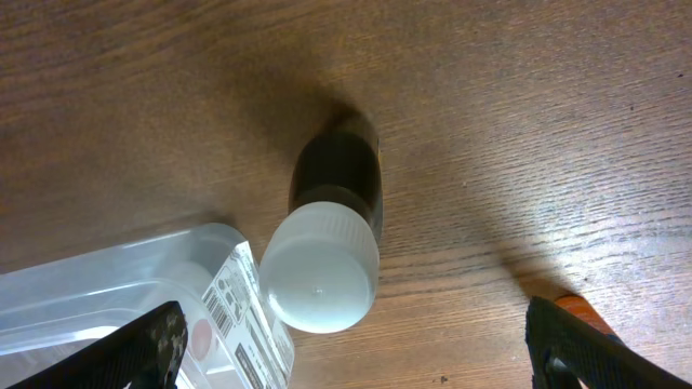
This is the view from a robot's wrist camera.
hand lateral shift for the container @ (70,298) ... 4.6 inches left.
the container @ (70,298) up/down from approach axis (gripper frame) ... 1.2 inches down.
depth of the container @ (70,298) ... 5.8 inches.
